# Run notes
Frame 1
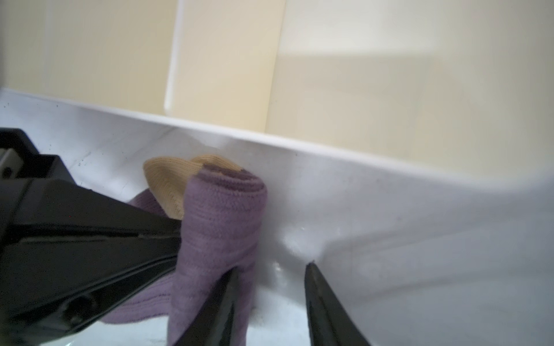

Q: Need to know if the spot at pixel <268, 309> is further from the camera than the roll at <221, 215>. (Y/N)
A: Y
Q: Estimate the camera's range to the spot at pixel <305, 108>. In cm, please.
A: 10.0
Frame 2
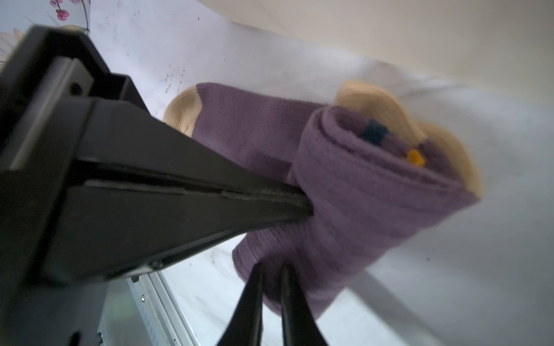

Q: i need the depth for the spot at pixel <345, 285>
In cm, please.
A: 9.1
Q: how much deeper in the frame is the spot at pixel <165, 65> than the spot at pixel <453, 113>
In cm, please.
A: 13.0
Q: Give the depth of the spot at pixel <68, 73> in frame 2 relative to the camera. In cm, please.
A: 6.1
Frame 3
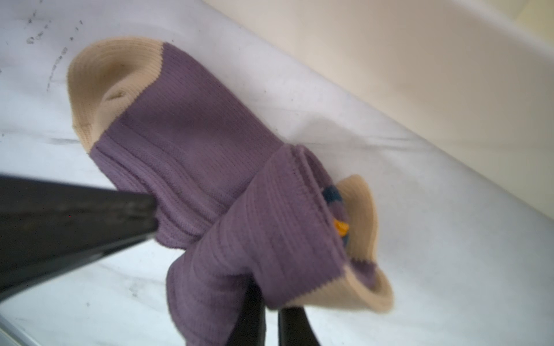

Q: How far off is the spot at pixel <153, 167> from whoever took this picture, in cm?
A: 10.4
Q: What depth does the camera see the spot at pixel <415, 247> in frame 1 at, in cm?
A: 8.4
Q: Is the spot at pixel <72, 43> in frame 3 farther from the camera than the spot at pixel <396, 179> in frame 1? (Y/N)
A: Y
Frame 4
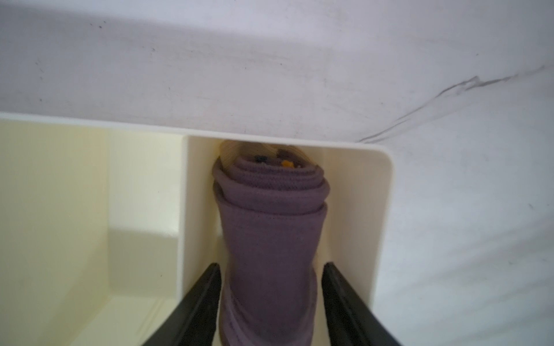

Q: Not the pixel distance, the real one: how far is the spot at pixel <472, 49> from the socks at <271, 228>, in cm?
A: 17.8
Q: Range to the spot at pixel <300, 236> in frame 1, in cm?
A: 10.4
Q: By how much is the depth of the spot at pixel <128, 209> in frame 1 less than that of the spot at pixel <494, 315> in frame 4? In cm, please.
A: 7.5
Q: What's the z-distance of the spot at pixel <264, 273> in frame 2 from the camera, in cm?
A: 9.2
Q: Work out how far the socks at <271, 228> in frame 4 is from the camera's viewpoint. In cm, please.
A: 7.6
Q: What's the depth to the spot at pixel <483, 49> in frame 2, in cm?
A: 6.3
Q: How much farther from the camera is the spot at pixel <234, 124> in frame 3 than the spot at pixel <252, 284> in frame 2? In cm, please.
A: 2.5
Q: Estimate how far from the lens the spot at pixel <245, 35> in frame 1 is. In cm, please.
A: 11.1
